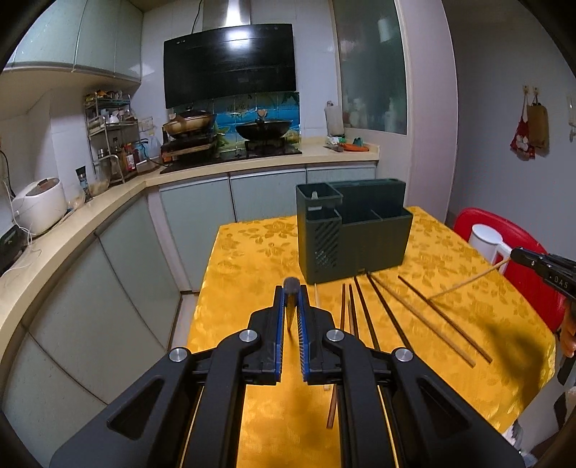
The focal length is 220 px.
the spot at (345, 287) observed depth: 14.9 in.
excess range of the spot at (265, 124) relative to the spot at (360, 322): 27.1 in.
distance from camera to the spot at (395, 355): 2.4 in.
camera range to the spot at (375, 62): 31.5 in.
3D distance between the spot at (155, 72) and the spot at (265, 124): 39.4 in.
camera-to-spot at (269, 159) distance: 37.9 in.
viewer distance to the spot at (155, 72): 39.7 in.
